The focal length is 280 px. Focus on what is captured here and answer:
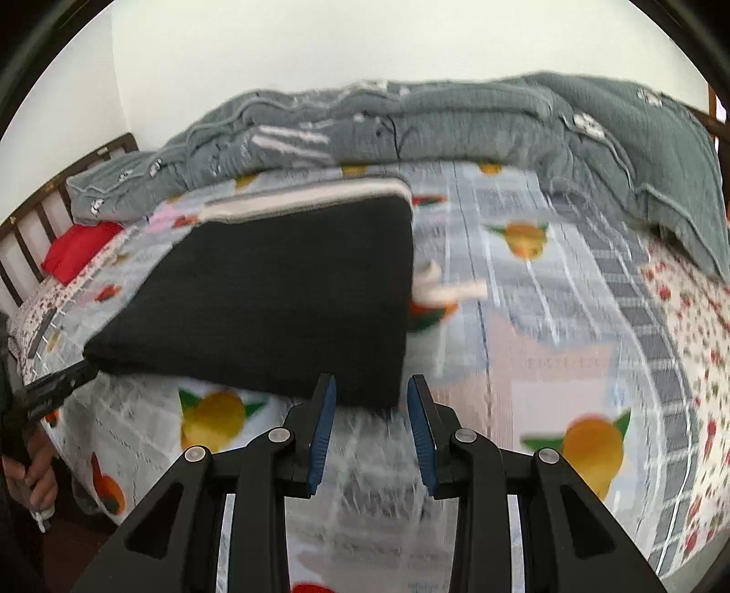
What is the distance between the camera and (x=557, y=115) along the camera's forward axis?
0.337 meters

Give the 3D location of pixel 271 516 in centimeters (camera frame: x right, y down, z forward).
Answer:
(-2.1, 4.3, 4.5)

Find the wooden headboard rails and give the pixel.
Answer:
[28,259]

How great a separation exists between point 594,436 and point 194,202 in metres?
0.757

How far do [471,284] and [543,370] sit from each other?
0.099 meters

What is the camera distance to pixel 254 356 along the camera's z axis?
0.168 meters

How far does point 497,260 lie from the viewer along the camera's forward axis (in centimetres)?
25.6

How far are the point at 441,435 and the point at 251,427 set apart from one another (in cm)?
13.7

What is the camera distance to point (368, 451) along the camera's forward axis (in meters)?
0.144

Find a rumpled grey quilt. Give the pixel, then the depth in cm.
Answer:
[411,123], 39.0 cm

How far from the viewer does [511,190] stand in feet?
1.253

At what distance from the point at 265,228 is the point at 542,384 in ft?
0.926

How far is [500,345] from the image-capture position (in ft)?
0.587

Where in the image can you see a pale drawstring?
(450, 292)

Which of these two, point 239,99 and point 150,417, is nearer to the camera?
point 150,417

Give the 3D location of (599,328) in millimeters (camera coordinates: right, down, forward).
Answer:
(183, 14, 172)

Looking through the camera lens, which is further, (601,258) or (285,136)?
(285,136)

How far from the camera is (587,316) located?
18.4 cm

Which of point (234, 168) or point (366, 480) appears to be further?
point (234, 168)

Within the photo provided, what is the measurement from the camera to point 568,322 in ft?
0.602
